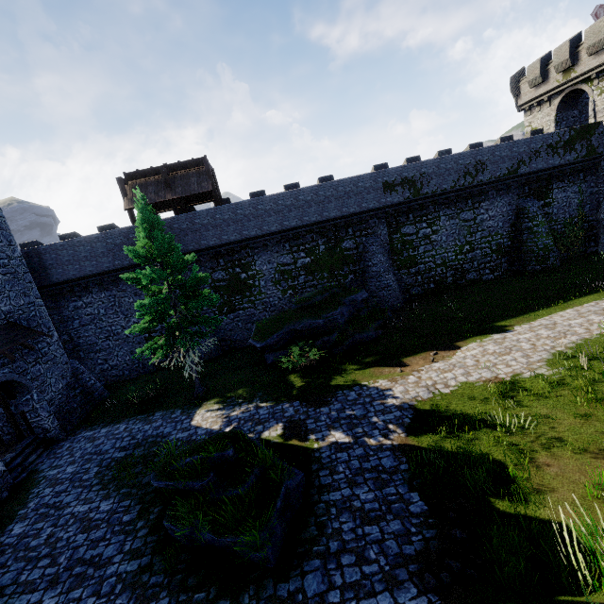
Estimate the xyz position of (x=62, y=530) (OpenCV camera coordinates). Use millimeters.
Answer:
(-7569, 7241, 9555)

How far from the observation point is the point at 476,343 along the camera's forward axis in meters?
15.1

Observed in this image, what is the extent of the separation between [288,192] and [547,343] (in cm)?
1738

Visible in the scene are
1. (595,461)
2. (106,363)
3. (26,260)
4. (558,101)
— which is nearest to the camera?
(595,461)

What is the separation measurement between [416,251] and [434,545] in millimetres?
21059

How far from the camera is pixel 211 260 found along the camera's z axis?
2214cm

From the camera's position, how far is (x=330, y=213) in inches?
876

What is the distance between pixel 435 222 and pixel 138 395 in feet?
78.8

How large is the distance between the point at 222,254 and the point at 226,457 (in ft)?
53.0

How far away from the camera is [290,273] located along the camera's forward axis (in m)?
23.2

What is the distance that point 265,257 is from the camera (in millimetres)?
22750

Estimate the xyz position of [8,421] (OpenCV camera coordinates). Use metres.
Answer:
(-14.64, 5.96, 15.09)

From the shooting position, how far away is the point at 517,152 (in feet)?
76.2

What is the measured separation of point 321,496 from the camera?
329 inches

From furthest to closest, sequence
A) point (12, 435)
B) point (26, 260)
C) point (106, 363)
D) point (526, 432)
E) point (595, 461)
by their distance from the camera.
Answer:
point (106, 363) > point (26, 260) > point (12, 435) > point (526, 432) > point (595, 461)

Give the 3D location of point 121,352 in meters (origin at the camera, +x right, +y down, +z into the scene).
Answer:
(-13.61, 3.80, 22.75)

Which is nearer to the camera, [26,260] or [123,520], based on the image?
[123,520]

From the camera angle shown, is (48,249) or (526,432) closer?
(526,432)

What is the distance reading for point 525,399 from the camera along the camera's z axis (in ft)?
34.4

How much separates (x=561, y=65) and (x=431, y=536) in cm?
3558

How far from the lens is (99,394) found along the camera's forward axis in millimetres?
19078

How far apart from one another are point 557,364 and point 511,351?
184cm

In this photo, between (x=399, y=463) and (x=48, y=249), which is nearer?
(x=399, y=463)
